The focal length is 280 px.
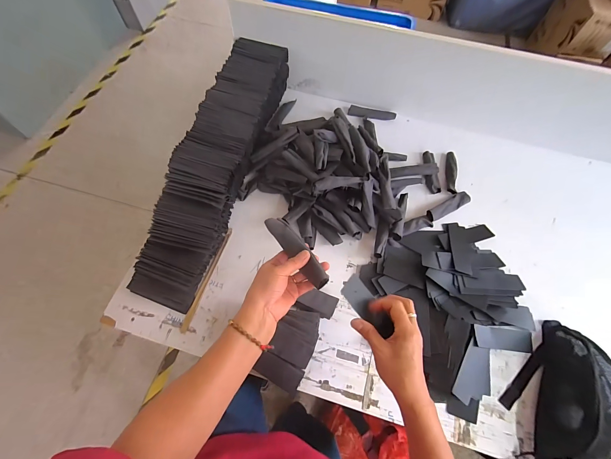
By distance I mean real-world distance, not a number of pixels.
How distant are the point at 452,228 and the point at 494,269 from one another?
0.140 m

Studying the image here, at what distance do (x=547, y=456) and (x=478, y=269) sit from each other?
1.233 feet

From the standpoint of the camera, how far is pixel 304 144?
723mm

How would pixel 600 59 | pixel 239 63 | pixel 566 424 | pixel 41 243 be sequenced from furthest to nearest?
pixel 600 59 → pixel 41 243 → pixel 239 63 → pixel 566 424

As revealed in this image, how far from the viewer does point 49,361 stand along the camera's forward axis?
1507 mm

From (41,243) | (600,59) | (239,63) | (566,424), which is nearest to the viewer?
(566,424)

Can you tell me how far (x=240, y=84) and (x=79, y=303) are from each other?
1.535 metres

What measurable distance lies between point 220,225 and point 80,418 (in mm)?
1275

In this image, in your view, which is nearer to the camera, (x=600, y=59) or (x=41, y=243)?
(x=41, y=243)

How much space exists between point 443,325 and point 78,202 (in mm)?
2018

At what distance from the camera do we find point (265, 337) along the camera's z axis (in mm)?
389

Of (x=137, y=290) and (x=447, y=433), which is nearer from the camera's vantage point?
(x=447, y=433)

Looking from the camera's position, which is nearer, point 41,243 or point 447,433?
point 447,433

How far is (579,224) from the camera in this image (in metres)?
1.055

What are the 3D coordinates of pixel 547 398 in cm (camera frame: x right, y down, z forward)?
(51.7, 36.0, 59.5)

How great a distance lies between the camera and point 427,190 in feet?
2.694

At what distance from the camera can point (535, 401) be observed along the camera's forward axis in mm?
600

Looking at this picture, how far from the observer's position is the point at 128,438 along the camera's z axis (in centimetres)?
30.3

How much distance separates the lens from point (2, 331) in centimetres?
151.0

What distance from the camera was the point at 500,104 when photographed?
0.939m

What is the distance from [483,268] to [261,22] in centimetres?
96.6

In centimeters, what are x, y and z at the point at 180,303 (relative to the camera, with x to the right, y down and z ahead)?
(-29.5, 17.5, 66.1)

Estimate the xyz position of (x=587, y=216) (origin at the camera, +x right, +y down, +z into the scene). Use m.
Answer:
(1.054, -0.049, 1.043)
